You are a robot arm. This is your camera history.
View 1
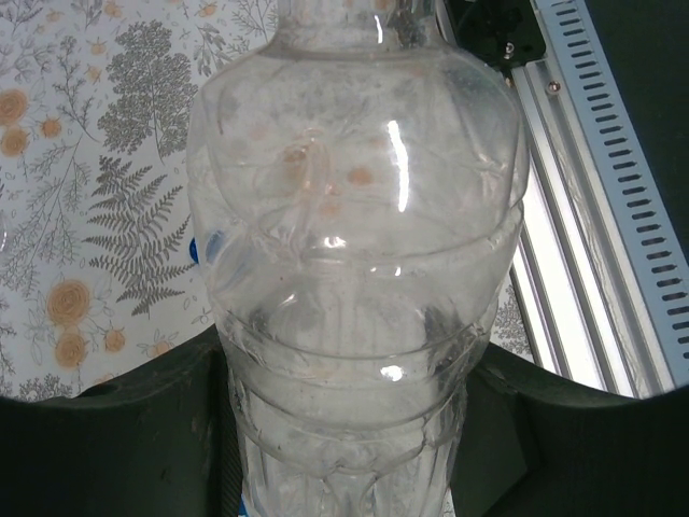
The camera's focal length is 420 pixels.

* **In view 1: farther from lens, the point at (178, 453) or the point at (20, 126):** The point at (20, 126).
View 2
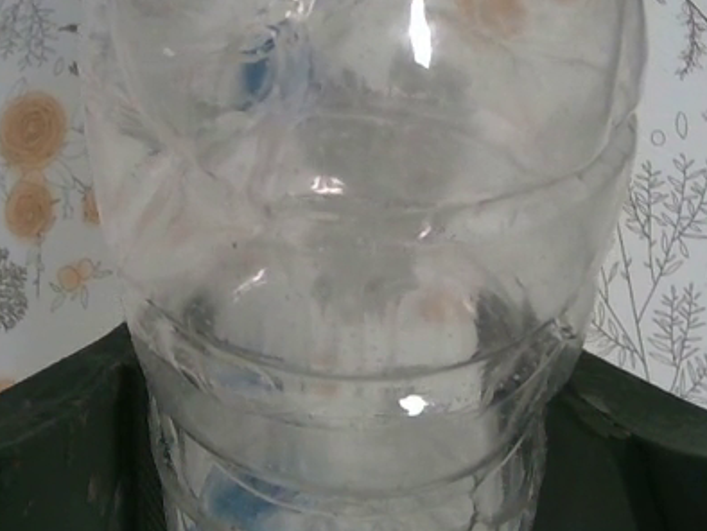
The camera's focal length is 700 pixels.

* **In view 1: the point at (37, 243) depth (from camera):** 38.0 centimetres.
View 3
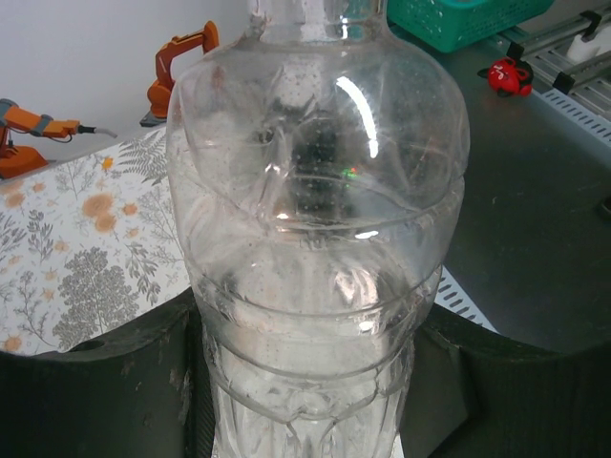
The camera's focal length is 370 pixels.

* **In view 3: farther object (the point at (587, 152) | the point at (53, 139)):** The point at (53, 139).
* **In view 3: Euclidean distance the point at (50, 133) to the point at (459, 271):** 69.7 centimetres.
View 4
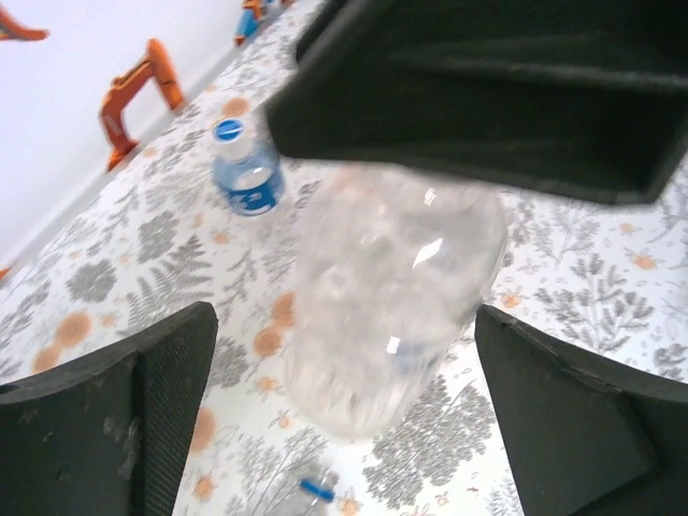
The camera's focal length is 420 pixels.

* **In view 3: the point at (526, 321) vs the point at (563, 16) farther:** The point at (563, 16).
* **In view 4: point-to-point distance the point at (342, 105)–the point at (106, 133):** 61.2 centimetres.
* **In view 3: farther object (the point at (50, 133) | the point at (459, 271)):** The point at (50, 133).
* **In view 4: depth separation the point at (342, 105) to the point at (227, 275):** 39.7 centimetres.
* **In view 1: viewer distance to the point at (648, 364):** 31.2 centimetres.
